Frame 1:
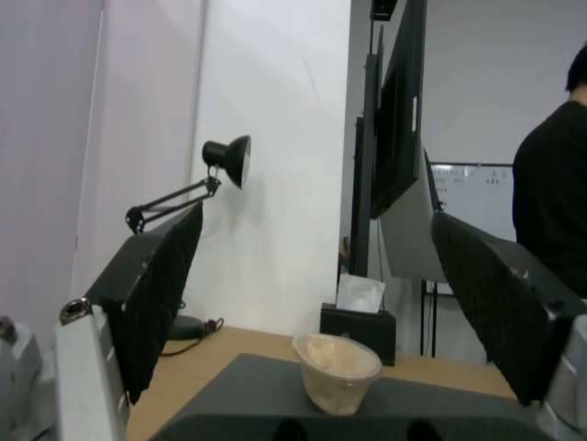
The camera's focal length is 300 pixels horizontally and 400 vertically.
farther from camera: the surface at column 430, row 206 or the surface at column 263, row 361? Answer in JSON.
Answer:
{"value": "surface at column 430, row 206"}
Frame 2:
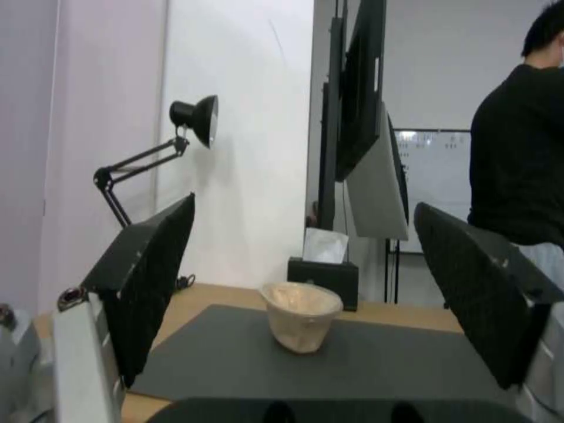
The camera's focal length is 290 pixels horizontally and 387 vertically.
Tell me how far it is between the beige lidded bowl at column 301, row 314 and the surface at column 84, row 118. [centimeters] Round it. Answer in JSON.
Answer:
{"value_cm": 99}
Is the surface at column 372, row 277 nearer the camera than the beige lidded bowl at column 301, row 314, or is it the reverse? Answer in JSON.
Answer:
{"value": "beige lidded bowl at column 301, row 314"}
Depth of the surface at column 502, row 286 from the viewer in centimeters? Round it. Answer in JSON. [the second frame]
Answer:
{"value_cm": 8}
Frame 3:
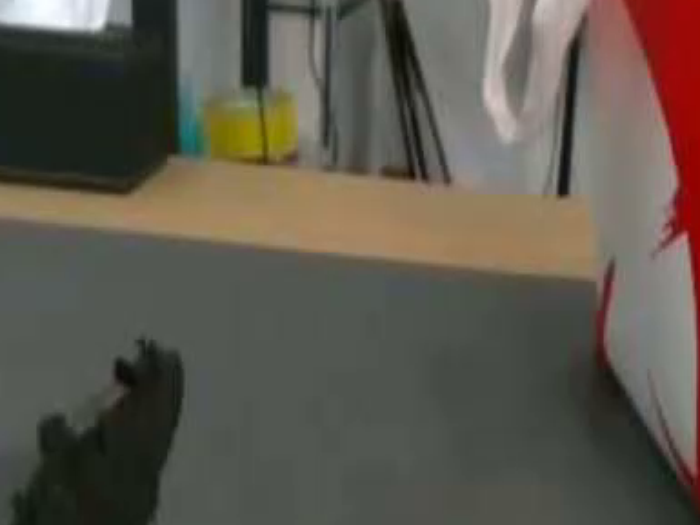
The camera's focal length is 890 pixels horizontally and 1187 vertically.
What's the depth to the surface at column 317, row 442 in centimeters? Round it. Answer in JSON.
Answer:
{"value_cm": 42}
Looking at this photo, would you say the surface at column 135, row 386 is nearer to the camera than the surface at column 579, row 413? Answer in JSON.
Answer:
{"value": true}
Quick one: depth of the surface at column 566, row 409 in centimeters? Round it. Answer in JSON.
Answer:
{"value_cm": 46}
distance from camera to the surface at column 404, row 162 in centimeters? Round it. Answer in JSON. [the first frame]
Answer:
{"value_cm": 94}
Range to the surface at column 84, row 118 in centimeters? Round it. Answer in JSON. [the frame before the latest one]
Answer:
{"value_cm": 102}
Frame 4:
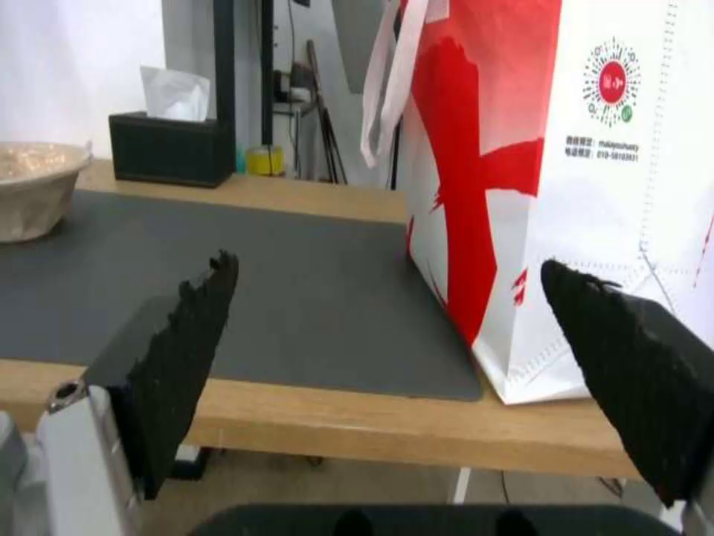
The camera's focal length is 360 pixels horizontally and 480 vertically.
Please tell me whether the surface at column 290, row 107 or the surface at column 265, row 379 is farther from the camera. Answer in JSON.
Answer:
{"value": "surface at column 290, row 107"}
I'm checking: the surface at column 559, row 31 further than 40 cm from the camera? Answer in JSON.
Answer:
{"value": false}
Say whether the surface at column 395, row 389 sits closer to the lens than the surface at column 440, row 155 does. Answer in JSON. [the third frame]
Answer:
{"value": true}
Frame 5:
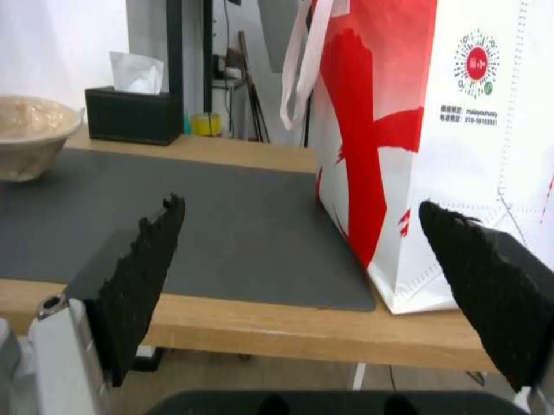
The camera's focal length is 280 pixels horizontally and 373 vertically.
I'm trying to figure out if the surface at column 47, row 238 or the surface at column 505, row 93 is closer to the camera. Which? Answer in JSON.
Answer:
{"value": "surface at column 505, row 93"}
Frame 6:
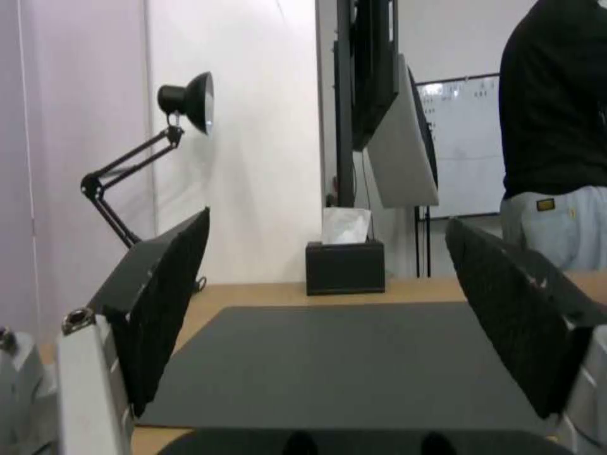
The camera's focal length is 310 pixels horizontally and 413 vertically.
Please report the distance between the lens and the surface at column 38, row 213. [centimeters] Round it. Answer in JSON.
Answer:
{"value_cm": 98}
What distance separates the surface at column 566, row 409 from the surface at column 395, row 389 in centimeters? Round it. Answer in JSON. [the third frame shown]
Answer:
{"value_cm": 9}
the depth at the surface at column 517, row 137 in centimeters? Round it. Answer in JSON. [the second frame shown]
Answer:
{"value_cm": 115}
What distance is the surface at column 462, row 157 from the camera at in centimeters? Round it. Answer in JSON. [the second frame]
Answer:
{"value_cm": 273}
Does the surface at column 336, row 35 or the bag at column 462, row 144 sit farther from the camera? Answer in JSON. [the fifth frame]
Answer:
{"value": "surface at column 336, row 35"}
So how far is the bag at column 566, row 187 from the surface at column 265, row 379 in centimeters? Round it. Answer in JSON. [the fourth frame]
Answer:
{"value_cm": 26}
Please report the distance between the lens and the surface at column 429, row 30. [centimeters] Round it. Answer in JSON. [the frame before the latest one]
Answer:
{"value_cm": 24}
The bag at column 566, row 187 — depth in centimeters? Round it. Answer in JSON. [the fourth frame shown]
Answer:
{"value_cm": 26}
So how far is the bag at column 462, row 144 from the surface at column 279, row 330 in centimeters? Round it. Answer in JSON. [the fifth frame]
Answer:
{"value_cm": 22}
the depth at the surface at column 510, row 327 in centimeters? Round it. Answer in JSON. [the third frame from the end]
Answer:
{"value_cm": 28}
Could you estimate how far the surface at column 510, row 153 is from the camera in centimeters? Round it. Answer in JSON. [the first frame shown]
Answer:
{"value_cm": 274}
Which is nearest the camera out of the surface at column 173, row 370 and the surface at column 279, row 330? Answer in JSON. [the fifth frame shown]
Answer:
{"value": "surface at column 279, row 330"}
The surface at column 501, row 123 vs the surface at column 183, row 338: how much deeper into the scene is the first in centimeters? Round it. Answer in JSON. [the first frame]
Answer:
{"value_cm": 199}
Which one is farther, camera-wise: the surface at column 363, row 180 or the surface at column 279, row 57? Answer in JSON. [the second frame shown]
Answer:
{"value": "surface at column 363, row 180"}
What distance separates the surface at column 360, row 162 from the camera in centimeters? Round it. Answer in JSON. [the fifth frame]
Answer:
{"value_cm": 31}
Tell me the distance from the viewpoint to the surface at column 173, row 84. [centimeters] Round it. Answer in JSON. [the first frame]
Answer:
{"value_cm": 106}
